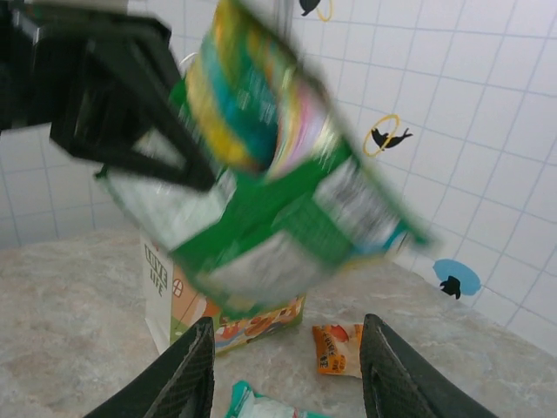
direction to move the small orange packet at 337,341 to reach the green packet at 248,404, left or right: left
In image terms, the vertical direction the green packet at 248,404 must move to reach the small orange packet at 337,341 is up.
